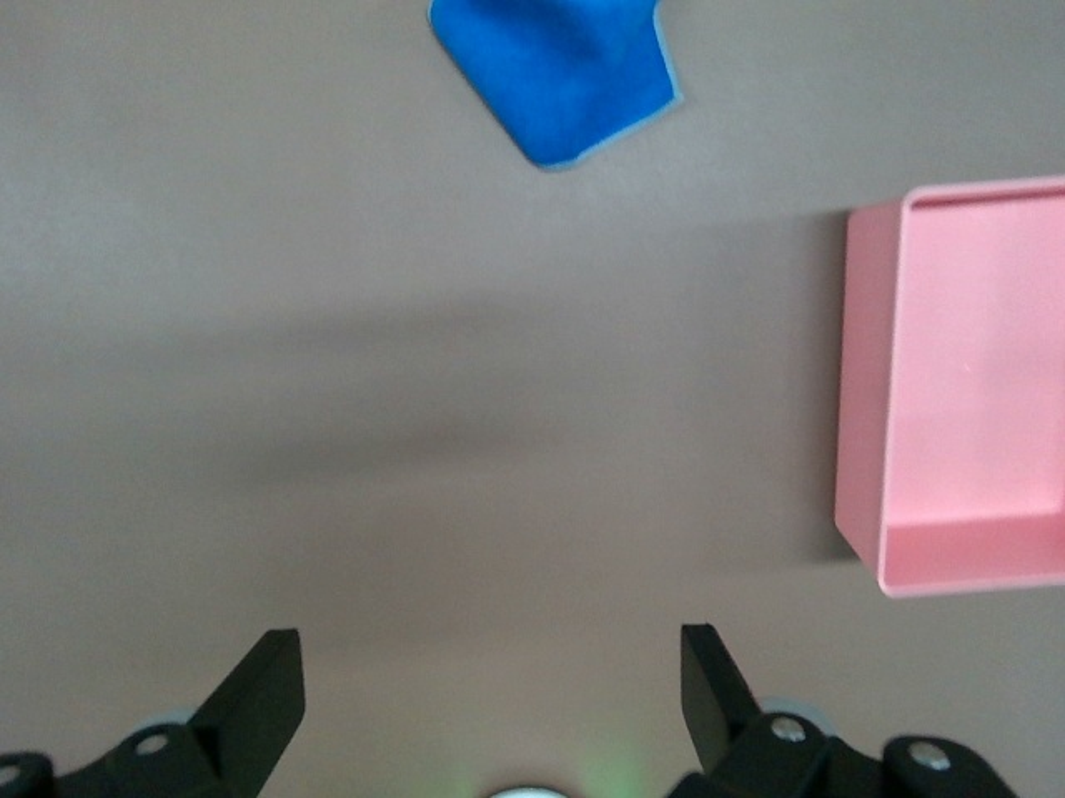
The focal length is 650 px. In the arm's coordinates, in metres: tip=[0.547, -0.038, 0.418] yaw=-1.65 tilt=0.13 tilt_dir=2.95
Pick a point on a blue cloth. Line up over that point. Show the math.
Blue cloth: pixel (571, 73)
Where the gripper would land: (525, 351)
Gap right in the picture ≈ 0.039 m
Gap up in the picture ≈ 0.219 m
Picture right, in the arm's axes = (cos(yaw), sin(yaw)) = (cos(-1.65), sin(-1.65)) = (-0.079, -0.997)
Picture up, in the arm's axes = (-sin(yaw), cos(yaw)) = (0.997, -0.079)
Move = gap right * picture right + gap up * picture up = 0.039 * (-0.079, -0.997) + 0.219 * (0.997, -0.079) = (0.215, -0.056) m
Goal = tip + move = (0.547, -0.038) + (0.215, -0.056) = (0.762, -0.094) m
Distance to move = sqrt(0.215^2 + (-0.056)^2) = 0.222 m
Lined up to begin with (within 0.02 m)? 0.222 >= 0.02, so no
